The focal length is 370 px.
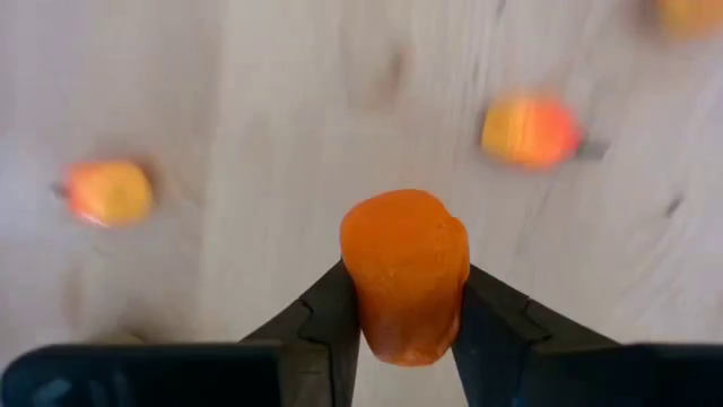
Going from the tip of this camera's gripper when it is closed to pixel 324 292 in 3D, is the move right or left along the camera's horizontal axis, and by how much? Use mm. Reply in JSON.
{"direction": "left", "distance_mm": 18}

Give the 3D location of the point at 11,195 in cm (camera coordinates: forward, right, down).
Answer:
(17.2, -16.7, -0.5)

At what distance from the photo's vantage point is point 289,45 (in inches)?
5.86

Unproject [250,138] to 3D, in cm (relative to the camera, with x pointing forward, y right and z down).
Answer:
(15.8, -4.9, -2.9)

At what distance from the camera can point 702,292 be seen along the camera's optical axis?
0.160 meters

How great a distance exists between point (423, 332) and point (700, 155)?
14.8 cm

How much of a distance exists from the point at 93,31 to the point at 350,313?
16.6cm

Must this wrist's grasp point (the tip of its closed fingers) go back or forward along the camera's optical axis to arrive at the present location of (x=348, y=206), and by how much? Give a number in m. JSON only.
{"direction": "forward", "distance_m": 0.053}

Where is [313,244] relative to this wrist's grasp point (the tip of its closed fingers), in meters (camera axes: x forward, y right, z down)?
(0.058, -0.033, 0.000)

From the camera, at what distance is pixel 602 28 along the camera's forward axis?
14.0 cm

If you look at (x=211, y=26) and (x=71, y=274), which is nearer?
(x=211, y=26)

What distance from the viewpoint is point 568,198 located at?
6.10 inches

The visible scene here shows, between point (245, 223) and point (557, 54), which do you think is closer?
point (557, 54)

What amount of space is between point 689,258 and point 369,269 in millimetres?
160

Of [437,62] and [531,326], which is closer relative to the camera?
[531,326]

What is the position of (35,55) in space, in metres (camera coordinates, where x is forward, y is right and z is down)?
(0.157, -0.142, -0.065)

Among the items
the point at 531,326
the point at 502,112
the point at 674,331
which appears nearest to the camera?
the point at 531,326

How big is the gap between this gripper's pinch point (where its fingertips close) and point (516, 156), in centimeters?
6.4

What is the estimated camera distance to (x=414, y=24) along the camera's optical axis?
14.4cm

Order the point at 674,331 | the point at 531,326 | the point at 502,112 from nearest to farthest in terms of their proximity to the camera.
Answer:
the point at 531,326
the point at 502,112
the point at 674,331

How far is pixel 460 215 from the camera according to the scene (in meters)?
0.160

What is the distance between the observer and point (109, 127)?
0.530 ft

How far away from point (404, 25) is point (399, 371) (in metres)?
0.157

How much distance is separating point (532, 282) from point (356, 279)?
4.46 inches

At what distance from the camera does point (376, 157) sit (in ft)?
0.514

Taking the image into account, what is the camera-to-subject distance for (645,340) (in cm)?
16.7

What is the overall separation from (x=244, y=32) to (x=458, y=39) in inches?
3.42
